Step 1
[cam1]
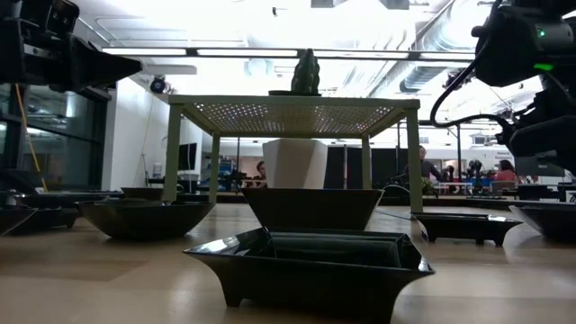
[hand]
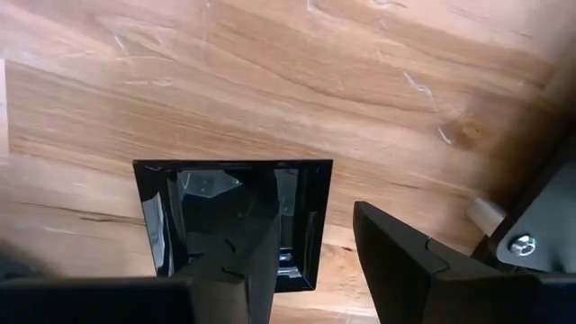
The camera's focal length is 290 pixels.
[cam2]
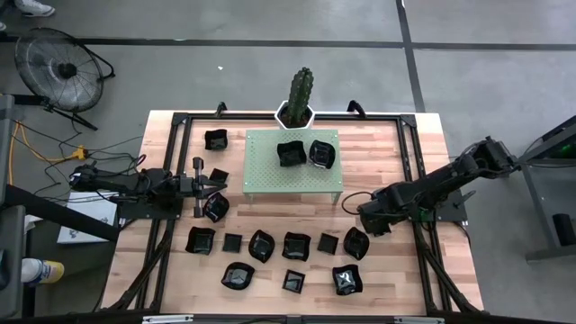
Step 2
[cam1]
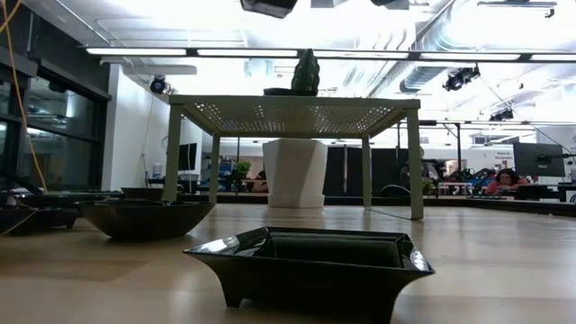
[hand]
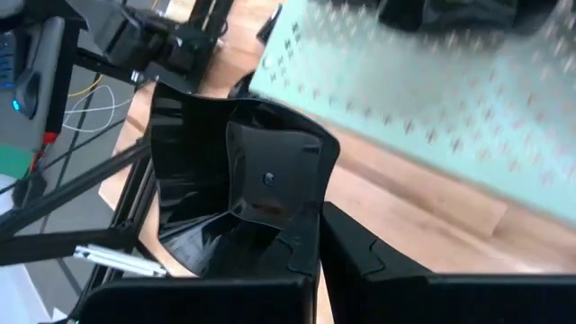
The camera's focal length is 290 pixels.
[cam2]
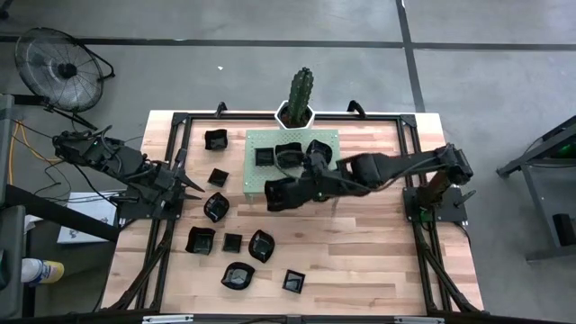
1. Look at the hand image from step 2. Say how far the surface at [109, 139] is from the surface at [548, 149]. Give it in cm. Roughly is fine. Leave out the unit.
250
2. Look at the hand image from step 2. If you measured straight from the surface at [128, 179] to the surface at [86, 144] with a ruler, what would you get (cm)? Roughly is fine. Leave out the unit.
221
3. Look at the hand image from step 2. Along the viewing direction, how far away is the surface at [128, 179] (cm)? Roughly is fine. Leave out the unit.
58
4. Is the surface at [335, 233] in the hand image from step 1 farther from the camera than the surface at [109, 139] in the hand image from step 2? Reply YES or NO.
NO
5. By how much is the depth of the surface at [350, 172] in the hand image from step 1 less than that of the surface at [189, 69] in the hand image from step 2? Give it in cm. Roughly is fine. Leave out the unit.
40
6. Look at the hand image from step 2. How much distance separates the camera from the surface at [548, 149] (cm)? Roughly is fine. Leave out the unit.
16
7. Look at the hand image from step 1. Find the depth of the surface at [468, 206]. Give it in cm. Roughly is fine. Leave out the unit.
13
